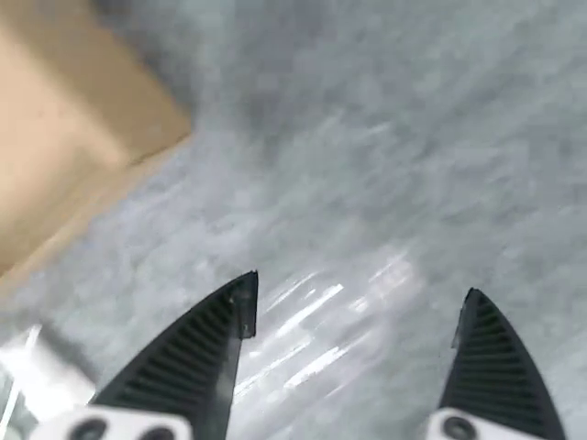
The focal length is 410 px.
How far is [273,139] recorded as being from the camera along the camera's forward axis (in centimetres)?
14.5

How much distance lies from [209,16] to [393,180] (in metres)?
0.081

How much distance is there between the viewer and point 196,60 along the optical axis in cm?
13.8

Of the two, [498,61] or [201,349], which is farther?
[498,61]

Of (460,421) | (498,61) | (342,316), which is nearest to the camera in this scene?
(460,421)

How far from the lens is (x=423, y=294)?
0.163 metres

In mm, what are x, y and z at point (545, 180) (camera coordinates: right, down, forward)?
(83, -14, 142)

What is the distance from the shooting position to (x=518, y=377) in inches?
3.43

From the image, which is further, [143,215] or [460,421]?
[143,215]

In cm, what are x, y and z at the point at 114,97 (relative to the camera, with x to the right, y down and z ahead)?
(-5.0, -3.3, 11.1)

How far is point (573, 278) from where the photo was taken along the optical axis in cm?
15.5

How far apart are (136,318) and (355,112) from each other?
12.8cm

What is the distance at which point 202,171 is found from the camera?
0.153 metres

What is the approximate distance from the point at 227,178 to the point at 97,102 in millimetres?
56

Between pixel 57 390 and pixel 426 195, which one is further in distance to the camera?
pixel 57 390

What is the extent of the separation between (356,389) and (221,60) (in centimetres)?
14.4

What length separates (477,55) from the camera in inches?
5.11

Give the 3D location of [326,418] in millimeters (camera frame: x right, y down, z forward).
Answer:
(11, 91, 191)

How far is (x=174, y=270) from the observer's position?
170 mm

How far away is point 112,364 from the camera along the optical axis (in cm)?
19.3

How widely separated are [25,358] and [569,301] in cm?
23.2

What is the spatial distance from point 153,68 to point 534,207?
0.459 feet

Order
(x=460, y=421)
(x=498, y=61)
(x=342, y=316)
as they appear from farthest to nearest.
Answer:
1. (x=342, y=316)
2. (x=498, y=61)
3. (x=460, y=421)
